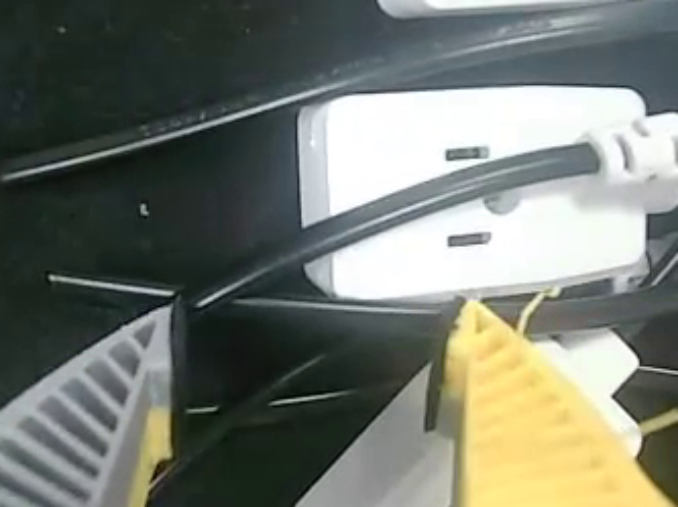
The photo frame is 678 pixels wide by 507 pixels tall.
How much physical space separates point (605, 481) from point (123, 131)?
0.263ft

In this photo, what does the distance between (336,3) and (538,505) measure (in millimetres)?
81

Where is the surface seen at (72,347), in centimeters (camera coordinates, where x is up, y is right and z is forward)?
(-1.5, -4.1, 14.2)

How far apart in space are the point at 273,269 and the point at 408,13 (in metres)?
0.040

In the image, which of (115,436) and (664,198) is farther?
(664,198)

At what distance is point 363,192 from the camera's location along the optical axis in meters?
0.125

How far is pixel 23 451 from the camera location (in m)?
0.096

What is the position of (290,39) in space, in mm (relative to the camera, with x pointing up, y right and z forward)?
(33, -7, 140)

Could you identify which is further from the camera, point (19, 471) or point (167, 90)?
point (167, 90)

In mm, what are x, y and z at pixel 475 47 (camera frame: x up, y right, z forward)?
(28, 18, 125)

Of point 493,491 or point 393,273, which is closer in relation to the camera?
point 493,491

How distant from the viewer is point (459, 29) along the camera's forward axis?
134 mm

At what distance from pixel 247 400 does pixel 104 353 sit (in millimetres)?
41

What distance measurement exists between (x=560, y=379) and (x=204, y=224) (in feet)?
0.193

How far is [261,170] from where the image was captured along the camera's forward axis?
143 mm

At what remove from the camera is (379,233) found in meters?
0.125

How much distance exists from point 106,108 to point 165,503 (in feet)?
0.214

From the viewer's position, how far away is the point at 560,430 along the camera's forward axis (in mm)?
105

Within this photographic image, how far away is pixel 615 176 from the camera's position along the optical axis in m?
0.128

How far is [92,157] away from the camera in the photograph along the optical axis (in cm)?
13.3

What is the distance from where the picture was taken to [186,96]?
0.139 meters
